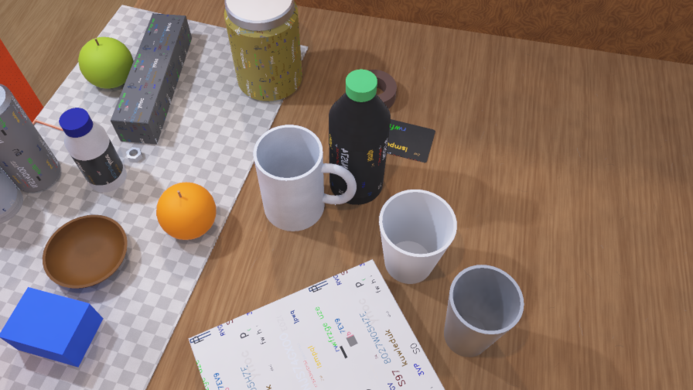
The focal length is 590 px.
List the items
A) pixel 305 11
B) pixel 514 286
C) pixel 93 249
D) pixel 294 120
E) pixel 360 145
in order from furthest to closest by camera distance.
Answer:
1. pixel 305 11
2. pixel 294 120
3. pixel 93 249
4. pixel 360 145
5. pixel 514 286

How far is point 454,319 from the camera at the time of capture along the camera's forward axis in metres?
0.526

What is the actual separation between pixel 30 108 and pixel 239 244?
2.652 feet

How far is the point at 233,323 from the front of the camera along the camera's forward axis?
1.867 ft

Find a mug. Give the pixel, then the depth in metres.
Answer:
[299, 193], 0.603 metres

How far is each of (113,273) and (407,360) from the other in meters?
0.316

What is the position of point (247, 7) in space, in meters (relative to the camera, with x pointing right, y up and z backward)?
(-0.113, 0.213, -0.667)

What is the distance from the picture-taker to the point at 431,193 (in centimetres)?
59.2

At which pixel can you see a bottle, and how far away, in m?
[359,137], 0.583 m

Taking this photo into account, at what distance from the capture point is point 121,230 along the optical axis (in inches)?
25.08

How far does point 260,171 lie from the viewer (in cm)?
58.8

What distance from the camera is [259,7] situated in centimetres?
66.7

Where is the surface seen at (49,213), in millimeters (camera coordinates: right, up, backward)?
(-340, -22, -672)

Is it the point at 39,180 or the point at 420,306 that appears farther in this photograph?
the point at 39,180

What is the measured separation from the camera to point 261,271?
639mm

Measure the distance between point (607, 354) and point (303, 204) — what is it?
0.346 meters

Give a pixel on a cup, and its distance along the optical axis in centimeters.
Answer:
[415,234], 64.5 centimeters

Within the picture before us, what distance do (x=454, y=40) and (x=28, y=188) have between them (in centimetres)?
58.4

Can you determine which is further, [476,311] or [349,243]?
[349,243]

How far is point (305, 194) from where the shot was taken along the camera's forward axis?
24.02 inches
